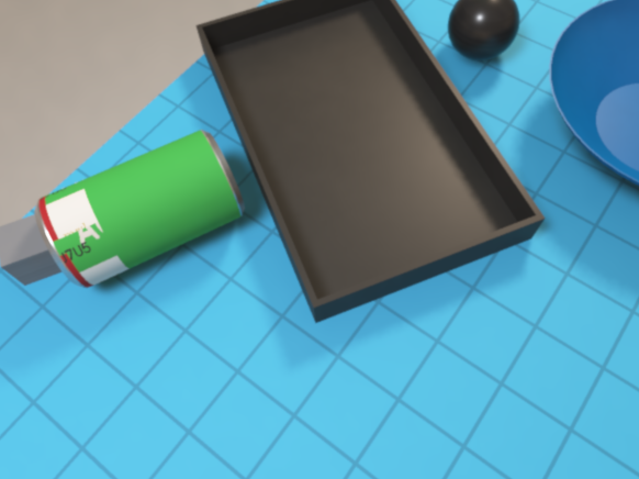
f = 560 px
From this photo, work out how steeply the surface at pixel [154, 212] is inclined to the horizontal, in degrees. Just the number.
45

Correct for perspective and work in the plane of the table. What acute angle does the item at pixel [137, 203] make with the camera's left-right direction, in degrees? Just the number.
28

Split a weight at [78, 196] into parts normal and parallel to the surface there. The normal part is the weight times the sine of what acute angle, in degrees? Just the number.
80

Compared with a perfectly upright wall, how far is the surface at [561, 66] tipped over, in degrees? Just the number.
43

